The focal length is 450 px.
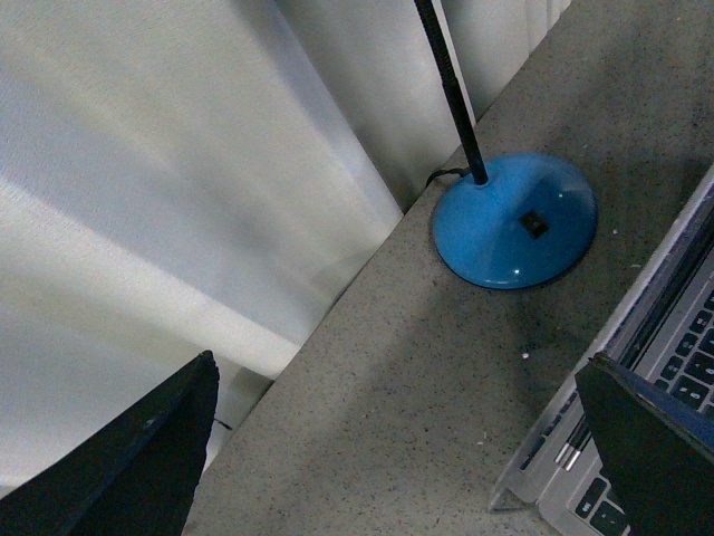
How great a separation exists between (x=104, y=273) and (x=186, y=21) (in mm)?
154

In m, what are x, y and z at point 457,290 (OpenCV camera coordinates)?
(0.089, 0.014, 0.392)

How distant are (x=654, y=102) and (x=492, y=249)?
0.672 feet

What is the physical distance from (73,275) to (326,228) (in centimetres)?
22.1

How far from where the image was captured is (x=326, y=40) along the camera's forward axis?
369 millimetres

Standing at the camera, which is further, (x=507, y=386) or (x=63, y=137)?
(x=507, y=386)

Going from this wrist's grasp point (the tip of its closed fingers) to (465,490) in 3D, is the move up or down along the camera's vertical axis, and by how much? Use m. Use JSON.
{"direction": "down", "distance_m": 0.132}

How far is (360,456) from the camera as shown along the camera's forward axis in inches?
14.11

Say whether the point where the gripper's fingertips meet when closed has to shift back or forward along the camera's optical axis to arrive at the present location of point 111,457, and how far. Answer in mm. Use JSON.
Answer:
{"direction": "back", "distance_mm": 36}

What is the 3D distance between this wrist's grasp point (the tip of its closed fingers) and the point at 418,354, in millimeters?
284

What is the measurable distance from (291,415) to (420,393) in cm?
12.3

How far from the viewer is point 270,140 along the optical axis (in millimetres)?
331

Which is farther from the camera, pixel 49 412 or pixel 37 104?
pixel 49 412

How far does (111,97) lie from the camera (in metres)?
0.25

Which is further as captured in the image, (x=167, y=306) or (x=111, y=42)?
(x=167, y=306)

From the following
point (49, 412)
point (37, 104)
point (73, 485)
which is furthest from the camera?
point (49, 412)

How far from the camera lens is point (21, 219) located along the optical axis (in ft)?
0.73

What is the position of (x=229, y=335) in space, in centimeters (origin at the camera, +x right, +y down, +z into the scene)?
(-10.5, 5.0, 36.5)

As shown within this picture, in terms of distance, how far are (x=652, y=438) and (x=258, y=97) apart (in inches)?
11.51

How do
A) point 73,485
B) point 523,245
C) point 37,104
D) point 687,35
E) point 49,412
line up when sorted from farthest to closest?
point 687,35 → point 523,245 → point 49,412 → point 37,104 → point 73,485

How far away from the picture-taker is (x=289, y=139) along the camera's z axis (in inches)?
13.13

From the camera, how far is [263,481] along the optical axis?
1.266 ft

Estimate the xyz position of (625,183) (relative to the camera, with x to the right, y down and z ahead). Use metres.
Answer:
(0.226, -0.076, 0.372)

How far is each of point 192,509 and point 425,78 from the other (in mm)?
448

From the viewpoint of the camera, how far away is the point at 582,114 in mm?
423

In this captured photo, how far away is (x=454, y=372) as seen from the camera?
1.174 feet

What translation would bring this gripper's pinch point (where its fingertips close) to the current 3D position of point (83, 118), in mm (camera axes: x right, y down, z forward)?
(-157, -105, 137)
